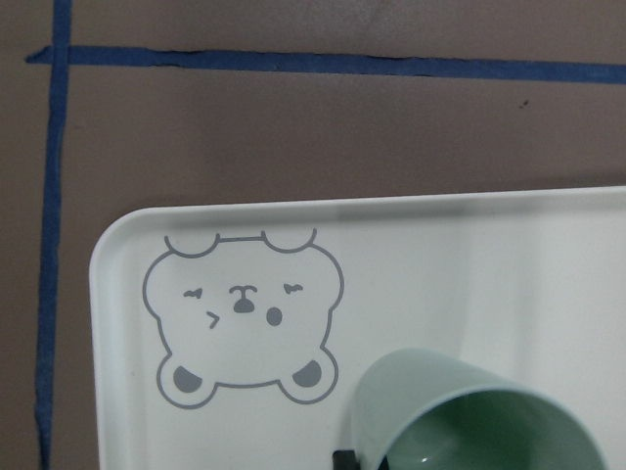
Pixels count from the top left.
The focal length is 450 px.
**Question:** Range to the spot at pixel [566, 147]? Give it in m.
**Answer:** roughly 0.230 m

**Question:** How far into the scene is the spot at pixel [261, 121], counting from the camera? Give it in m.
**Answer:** roughly 0.232 m

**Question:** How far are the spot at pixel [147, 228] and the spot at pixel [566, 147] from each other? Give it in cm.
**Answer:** roughly 21.7 cm

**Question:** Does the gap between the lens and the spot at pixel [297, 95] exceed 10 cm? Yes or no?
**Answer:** yes

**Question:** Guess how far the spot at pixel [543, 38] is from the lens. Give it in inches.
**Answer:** roughly 9.1 in

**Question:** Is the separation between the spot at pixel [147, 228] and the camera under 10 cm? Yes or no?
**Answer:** no

